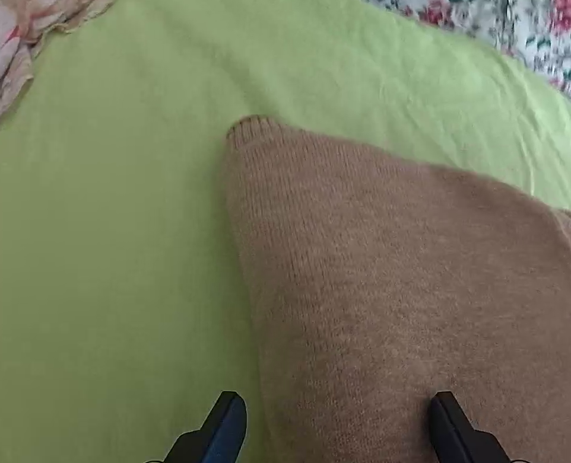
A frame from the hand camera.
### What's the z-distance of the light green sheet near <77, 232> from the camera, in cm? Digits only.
17.5

